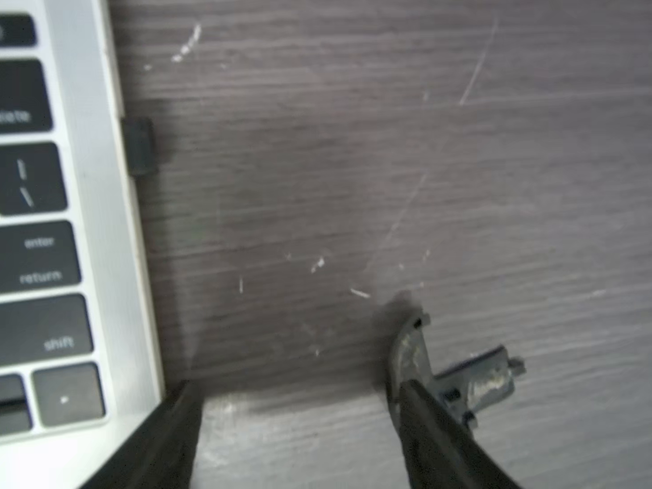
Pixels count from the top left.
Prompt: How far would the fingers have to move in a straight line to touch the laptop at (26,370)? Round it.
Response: 3in

